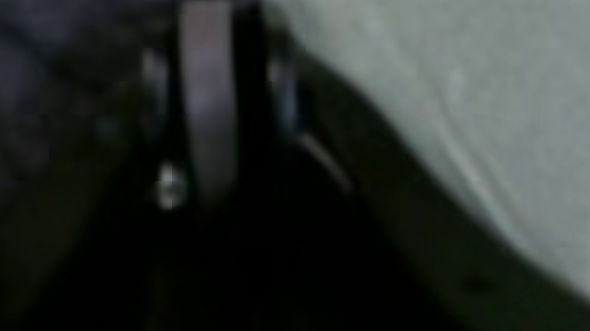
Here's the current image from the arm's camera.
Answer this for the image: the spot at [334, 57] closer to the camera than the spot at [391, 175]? no
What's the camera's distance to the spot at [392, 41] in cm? Maybe 12.2 cm.
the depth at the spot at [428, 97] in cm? Looks like 12.1 cm.
